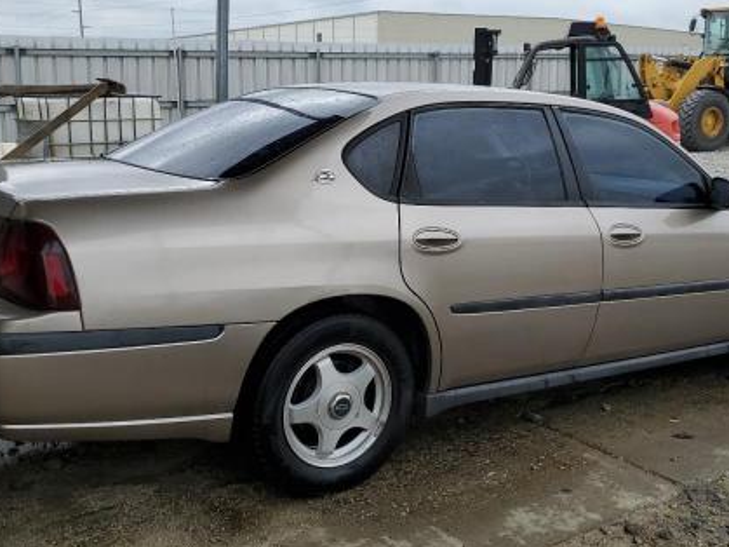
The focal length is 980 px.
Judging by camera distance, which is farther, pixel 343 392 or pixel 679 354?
pixel 679 354

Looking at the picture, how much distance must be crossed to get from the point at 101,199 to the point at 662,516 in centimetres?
230

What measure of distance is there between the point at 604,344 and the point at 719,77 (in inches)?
709

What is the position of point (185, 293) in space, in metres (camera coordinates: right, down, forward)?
(-0.59, 0.07, 3.27)

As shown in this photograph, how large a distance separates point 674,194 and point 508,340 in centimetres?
128

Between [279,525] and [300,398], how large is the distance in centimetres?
46

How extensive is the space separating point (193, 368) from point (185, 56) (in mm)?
16747

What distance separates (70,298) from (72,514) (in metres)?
0.93

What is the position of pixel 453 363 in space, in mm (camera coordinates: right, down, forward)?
(356, 359, 3920)

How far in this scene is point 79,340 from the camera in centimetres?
315

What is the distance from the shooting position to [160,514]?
11.9ft

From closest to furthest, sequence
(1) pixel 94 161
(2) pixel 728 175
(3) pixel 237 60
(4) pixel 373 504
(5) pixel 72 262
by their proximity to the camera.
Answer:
(5) pixel 72 262, (4) pixel 373 504, (1) pixel 94 161, (2) pixel 728 175, (3) pixel 237 60

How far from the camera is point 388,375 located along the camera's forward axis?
3.78m

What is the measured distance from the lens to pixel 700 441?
441 cm

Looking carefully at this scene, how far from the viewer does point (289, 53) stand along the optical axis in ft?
66.8

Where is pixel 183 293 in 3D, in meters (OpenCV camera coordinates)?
(-0.60, 0.07, 3.27)

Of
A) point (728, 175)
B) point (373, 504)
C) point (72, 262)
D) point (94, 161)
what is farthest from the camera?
point (728, 175)

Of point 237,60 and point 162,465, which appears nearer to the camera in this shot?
point 162,465

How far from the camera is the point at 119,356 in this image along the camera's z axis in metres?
3.20

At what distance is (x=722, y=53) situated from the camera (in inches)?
822

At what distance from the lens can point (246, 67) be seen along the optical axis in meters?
20.1

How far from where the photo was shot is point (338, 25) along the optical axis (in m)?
55.2

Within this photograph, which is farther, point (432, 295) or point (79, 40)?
point (79, 40)
